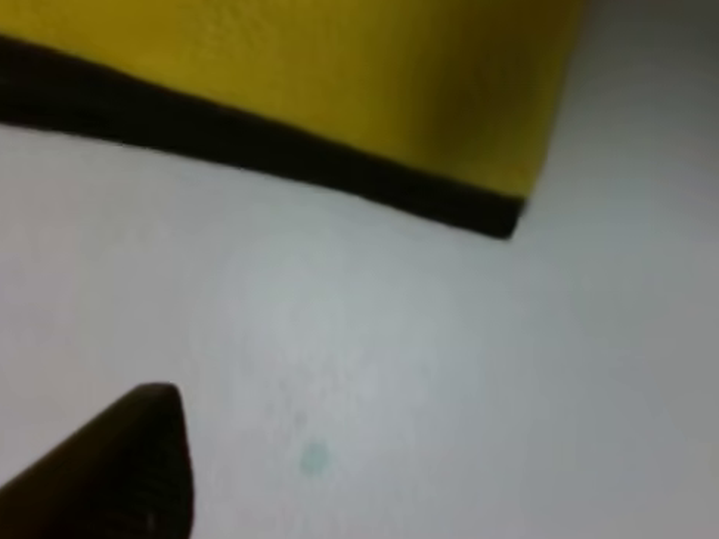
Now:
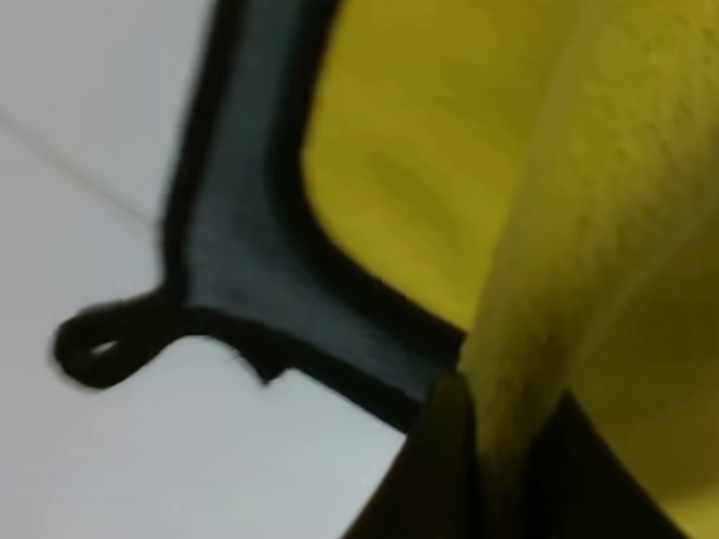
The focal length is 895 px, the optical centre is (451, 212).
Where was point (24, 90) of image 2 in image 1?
out of view
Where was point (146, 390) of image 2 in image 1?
out of view
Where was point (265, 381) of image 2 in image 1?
out of view
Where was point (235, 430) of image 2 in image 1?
out of view
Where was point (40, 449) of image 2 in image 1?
out of view
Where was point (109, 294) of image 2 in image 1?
out of view
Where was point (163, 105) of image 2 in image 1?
out of view
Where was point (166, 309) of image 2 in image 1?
out of view
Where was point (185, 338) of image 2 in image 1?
out of view
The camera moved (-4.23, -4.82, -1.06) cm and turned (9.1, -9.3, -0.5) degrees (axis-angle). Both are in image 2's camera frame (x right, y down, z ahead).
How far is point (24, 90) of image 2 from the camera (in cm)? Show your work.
Same point in image 1: out of view, so can't triangulate
Estimated depth ≈ 24.9 cm
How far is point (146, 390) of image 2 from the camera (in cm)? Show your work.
Same point in image 1: out of view, so can't triangulate
Estimated depth ≈ 24.6 cm
